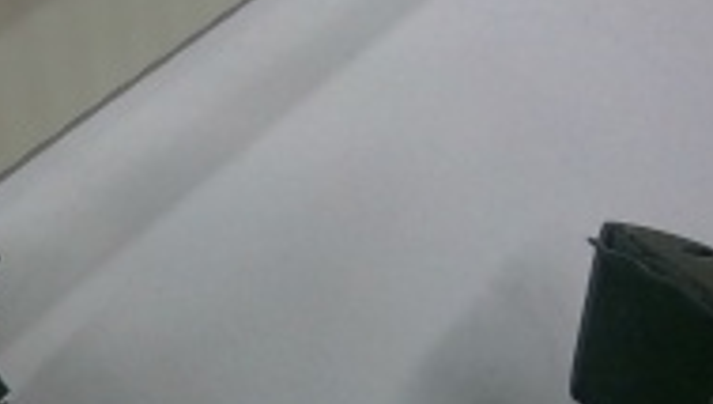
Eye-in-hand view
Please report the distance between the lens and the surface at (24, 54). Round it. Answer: The surface at (24, 54) has a depth from the camera of 4 inches.
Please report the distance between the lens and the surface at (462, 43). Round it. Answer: The surface at (462, 43) has a depth from the camera of 6 inches.
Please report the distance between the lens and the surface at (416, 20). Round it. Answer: The surface at (416, 20) has a depth from the camera of 6 inches.
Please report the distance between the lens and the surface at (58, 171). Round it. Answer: The surface at (58, 171) has a depth from the camera of 5 inches.
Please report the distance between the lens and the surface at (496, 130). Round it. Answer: The surface at (496, 130) has a depth from the camera of 5 inches.
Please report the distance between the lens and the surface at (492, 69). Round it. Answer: The surface at (492, 69) has a depth from the camera of 6 inches.
